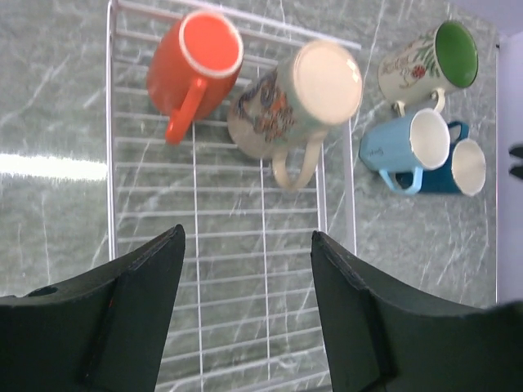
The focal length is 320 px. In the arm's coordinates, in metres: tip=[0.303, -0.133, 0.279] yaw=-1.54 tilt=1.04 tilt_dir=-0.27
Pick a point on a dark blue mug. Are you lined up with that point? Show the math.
Dark blue mug: pixel (460, 175)
Going straight down, the gripper lands at: (157, 229)
Gap right in the image ≈ 0.413 m
Gap up in the image ≈ 0.084 m
Image right, in the arm's axes = (cos(yaw), sin(yaw)) = (cos(-1.54), sin(-1.54)) = (0.031, -1.000)
Image up, in the arm's axes = (-sin(yaw), cos(yaw)) = (1.000, 0.031)
Move = gap right × image right + gap up × image up = 0.413 × (0.031, -1.000) + 0.084 × (1.000, 0.031) = (0.097, -0.410) m
Goal = tip + move = (0.303, -0.133) + (0.097, -0.410) = (0.400, -0.543) m
Distance to move = √(0.097² + (-0.410)²) = 0.421 m
Lined up (within 0.02 m)? 0.421 ≥ 0.02, so no
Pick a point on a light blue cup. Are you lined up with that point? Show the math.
Light blue cup: pixel (411, 143)
Going straight down, the gripper lands at: (157, 229)
Gap right in the image ≈ 0.298 m
Gap up in the image ≈ 0.117 m
Image right, in the arm's axes = (cos(yaw), sin(yaw)) = (cos(-1.54), sin(-1.54)) = (0.031, -1.000)
Image up, in the arm's axes = (-sin(yaw), cos(yaw)) = (1.000, 0.031)
Move = gap right × image right + gap up × image up = 0.298 × (0.031, -1.000) + 0.117 × (1.000, 0.031) = (0.126, -0.294) m
Goal = tip + move = (0.303, -0.133) + (0.126, -0.294) = (0.429, -0.427) m
Distance to move = √(0.126² + (-0.294)²) = 0.320 m
Lined up (within 0.02 m)? 0.320 ≥ 0.02, so no
